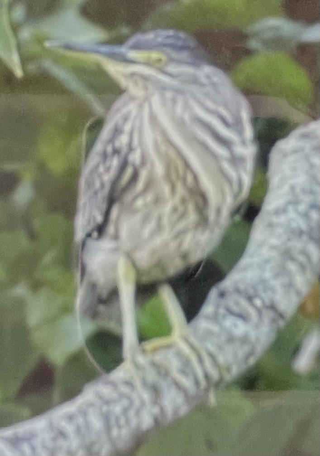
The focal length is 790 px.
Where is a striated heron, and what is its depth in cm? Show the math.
Location: (158, 173)
Edge pixels: (123, 355), (185, 34)
Size in the image = sqrt((185 - 123)^2 + (355 - 34)^2) = 327 px
Real size ≈ 24.0 cm
Depth = focal length * real size / size in the image = 790 * 24.0 / 327 = 58.0 cm
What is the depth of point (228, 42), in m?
0.593
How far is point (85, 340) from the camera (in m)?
0.597
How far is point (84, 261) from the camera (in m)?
0.591
